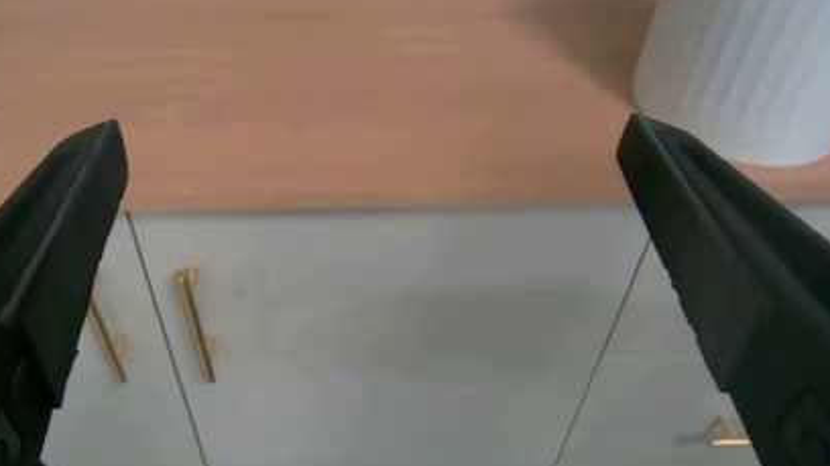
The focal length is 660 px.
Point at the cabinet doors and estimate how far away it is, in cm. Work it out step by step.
Pixel: (371, 367)
Edges: (170, 361), (597, 358)
Size in the image = √((597 - 170)² + (361 - 358)²) = 427 px
Physical size ≈ 41.2 cm
Distance = focal length × physical size / size in the image = 660 × 41.2 / 427 = 63.7 cm
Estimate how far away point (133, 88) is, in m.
0.569
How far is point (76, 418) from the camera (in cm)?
73.3
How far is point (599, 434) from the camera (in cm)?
75.1
